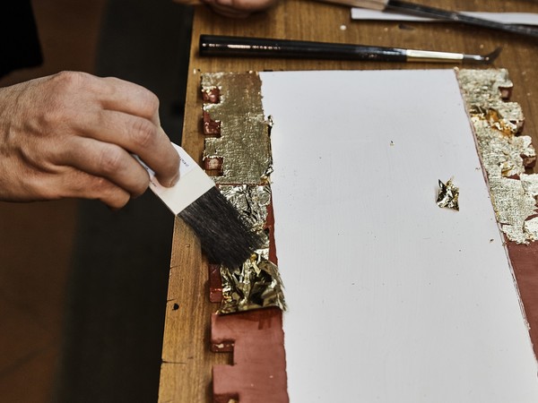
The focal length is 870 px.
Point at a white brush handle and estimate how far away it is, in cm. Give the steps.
Pixel: (184, 185)
Edges: (154, 192), (206, 174)
Span in the image = √((206 − 154)² + (192 − 174)²) = 55 px
True span ≈ 3.8 cm
Depth = focal length × true span ÷ span in the image = 870 × 3.8 ÷ 55 = 60.1 cm
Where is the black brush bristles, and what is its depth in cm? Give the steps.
Pixel: (221, 229)
Edges: (195, 201), (247, 259)
Span in the image = √((247 − 195)² + (259 − 201)²) = 78 px
True span ≈ 5.3 cm
Depth = focal length × true span ÷ span in the image = 870 × 5.3 ÷ 78 = 59.1 cm
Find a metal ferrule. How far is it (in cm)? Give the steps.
Pixel: (432, 55)
Edges: (405, 55), (463, 57)
Span in the image = √((463 − 405)² + (57 − 55)²) = 58 px
True span ≈ 4.6 cm
Depth = focal length × true span ÷ span in the image = 870 × 4.6 ÷ 58 = 69.0 cm
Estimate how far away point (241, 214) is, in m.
0.605
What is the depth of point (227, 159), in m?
0.631
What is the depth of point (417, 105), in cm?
67.3
